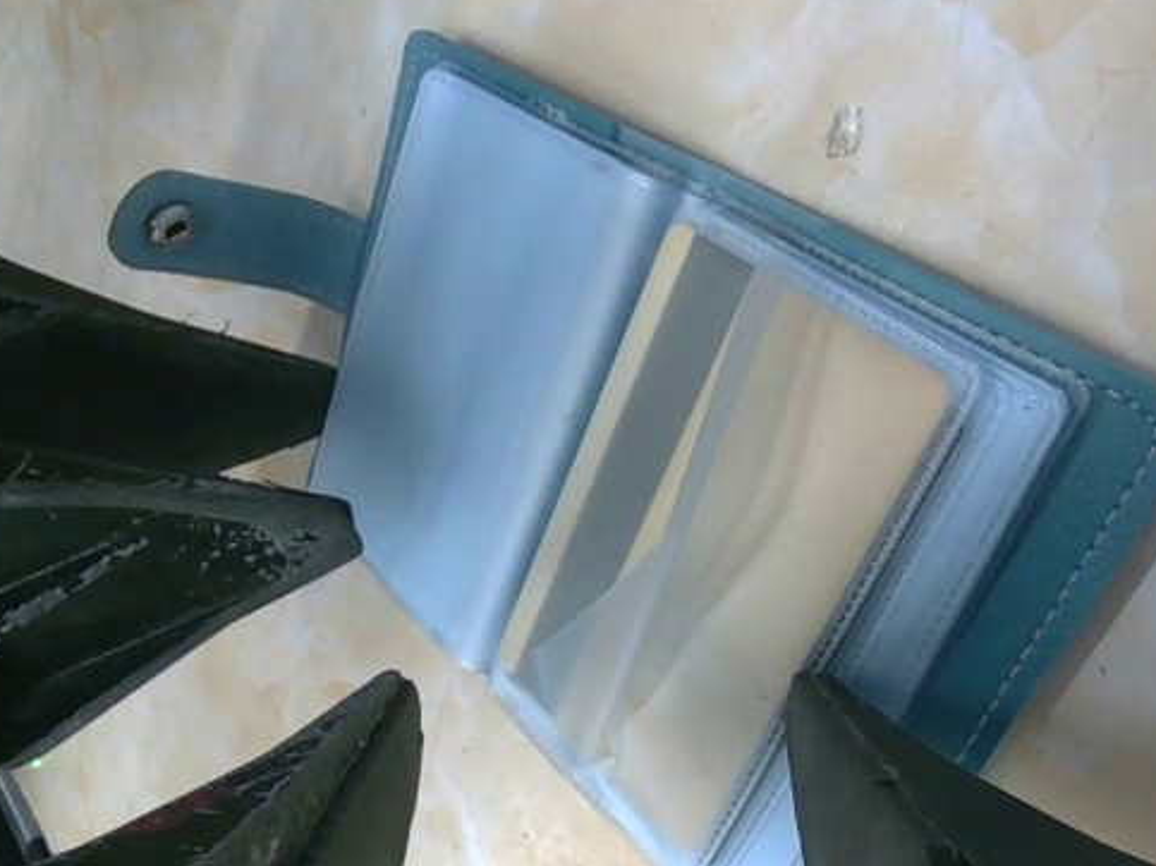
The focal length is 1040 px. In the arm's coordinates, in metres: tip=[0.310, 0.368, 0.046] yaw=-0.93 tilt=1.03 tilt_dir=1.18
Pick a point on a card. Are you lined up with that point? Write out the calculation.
Card: at (793, 546)
Going straight down, the gripper lands at: (697, 674)
Error right in the image ≈ 0.019 m
Error up in the image ≈ 0.021 m
Image right, in the arm's axes = (cos(yaw), sin(yaw)) = (cos(-0.93), sin(-0.93)) = (0.598, -0.802)
Image up, in the arm's axes = (-sin(yaw), cos(yaw)) = (0.802, 0.598)
Move = error right · image right + error up · image up = 0.019 · (0.598, -0.802) + 0.021 · (0.802, 0.598) = (0.028, -0.003) m
Goal = tip + move = (0.310, 0.368) + (0.028, -0.003) = (0.338, 0.365) m
Distance to move = √(0.028² + (-0.003)²) = 0.028 m
Lined up (within 0.02 m)? 0.028 ≥ 0.02, so no
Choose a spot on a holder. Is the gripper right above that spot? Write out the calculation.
Holder: at (1090, 508)
Going straight down, the gripper lands at: (697, 674)
Error right in the image ≈ 0.059 m
Error up in the image ≈ 0.027 m
Image right, in the arm's axes = (cos(yaw), sin(yaw)) = (cos(-0.93), sin(-0.93)) = (0.598, -0.802)
Image up, in the arm's axes = (-sin(yaw), cos(yaw)) = (0.802, 0.598)
Move = error right · image right + error up · image up = 0.059 · (0.598, -0.802) + 0.027 · (0.802, 0.598) = (0.057, -0.031) m
Goal = tip + move = (0.310, 0.368) + (0.057, -0.031) = (0.367, 0.337) m
Distance to move = √(0.057² + (-0.031)²) = 0.065 m
Lined up (within 0.02 m)? 0.065 ≥ 0.02, so no
